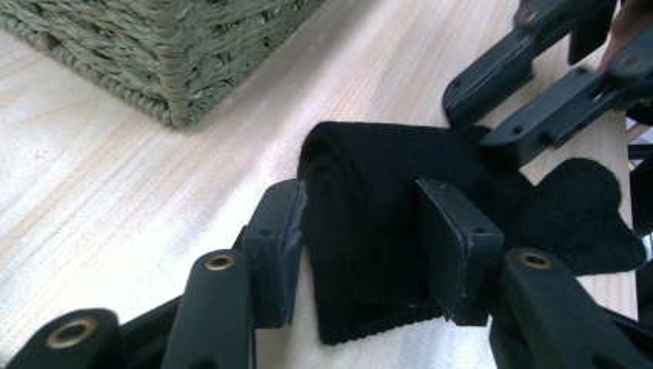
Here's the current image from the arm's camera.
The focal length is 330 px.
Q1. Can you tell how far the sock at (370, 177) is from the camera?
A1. 9 cm

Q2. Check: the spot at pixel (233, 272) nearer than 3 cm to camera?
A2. no

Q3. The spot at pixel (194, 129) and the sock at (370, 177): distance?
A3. 8 cm

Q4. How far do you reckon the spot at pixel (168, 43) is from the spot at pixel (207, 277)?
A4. 7 cm

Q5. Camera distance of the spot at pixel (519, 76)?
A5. 13 cm

